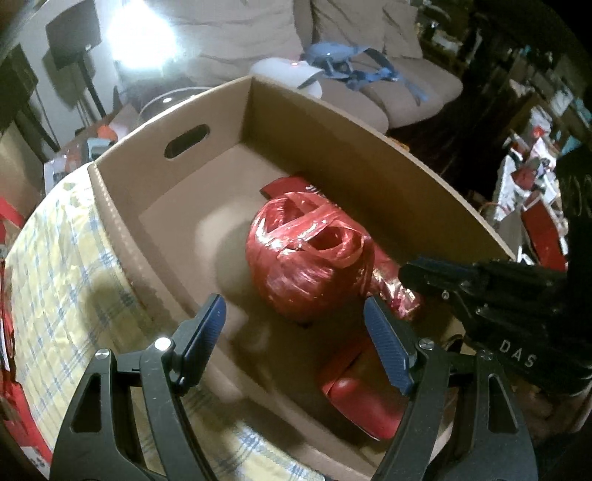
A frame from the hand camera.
What's the camera depth reading for the spot at [456, 169] in millimeters? 1123 mm
which of the open cardboard box at pixel [364, 157] and the spot at [374, 330] does the camera see from farther away the open cardboard box at pixel [364, 157]
Give me the range from the camera to the spot at [137, 401]. Give it in millimeters. 105 mm
What's the length of the vector from the spot at [137, 401] to the open cardboard box at pixel [364, 157] in millimeters? 303 mm
What is the distance between the camera and the spot at [402, 204] in millimeters? 224 mm
Need depth of the spot at [304, 208] from the camera. Give it in millimeters. 177 mm
